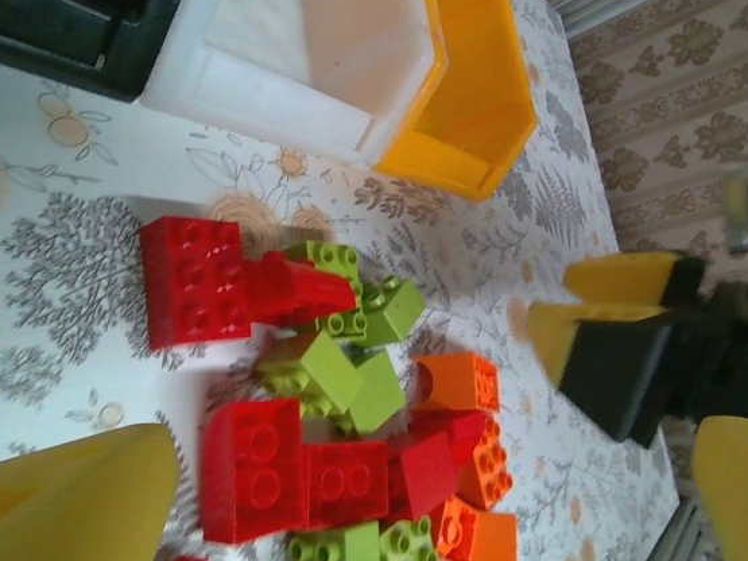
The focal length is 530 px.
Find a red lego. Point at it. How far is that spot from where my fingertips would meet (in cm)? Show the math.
Where the fingertips would meet: pixel (435, 443), depth ≈ 9.4 cm
Red lego: pixel (192, 256), depth ≈ 19.5 cm
Ahead = object depth − fingertip depth = 19.5 − 9.4 = 10.1 cm
Right of the fingertips ≈ -8.8 cm
Down from the fingertips ≈ -3.2 cm
Total distance = √(ahead² + right² + down²) = √(10.1² + (-8.8)² + (-3.2)²) = 13.8 cm
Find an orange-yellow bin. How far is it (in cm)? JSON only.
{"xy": [488, 132], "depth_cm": 36.8}
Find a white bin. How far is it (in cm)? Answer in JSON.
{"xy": [299, 42], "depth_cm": 29.9}
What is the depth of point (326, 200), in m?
0.288
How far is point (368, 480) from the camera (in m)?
0.231
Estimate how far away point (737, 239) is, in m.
0.220
